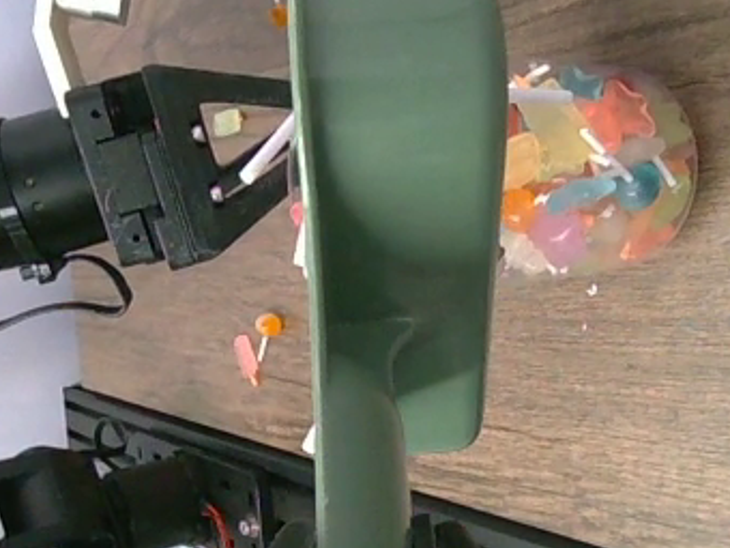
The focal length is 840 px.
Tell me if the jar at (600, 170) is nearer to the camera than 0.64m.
yes
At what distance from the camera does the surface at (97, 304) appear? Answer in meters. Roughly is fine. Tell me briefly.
I'd say 0.76m.
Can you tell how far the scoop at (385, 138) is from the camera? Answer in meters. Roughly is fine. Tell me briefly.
About 0.09m.
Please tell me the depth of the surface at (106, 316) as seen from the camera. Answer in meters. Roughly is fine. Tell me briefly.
Looks like 0.75m.
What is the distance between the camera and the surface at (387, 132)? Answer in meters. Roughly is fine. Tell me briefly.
Depth: 0.09m.
